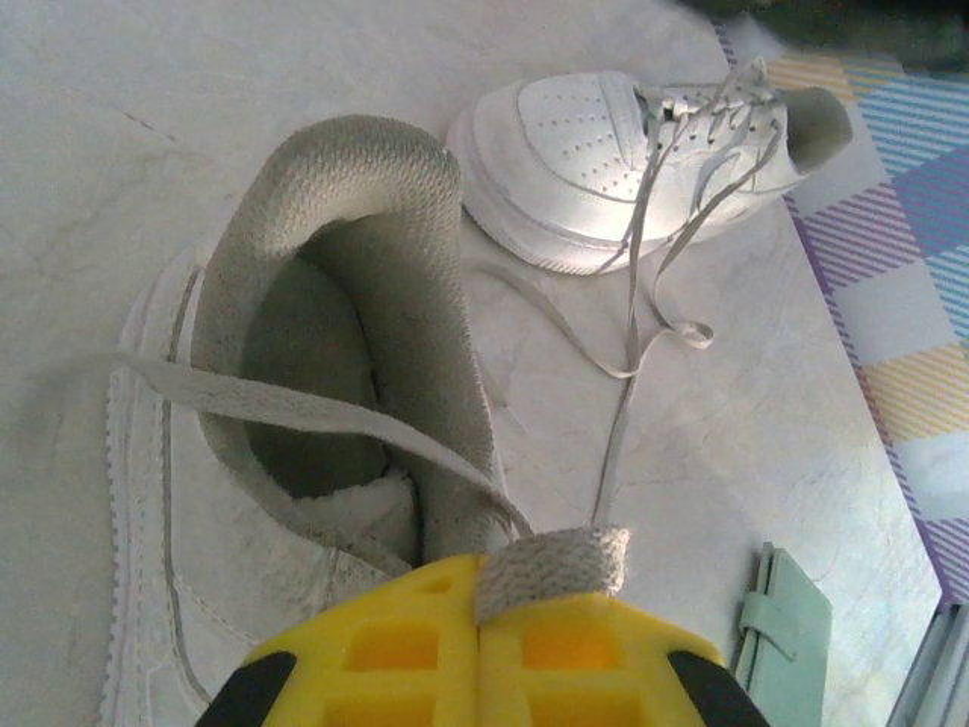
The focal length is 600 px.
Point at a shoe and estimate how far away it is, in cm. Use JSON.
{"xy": [556, 152], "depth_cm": 28.1}
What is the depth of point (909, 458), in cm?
62.5
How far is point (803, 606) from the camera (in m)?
0.362
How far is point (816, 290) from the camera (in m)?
0.586
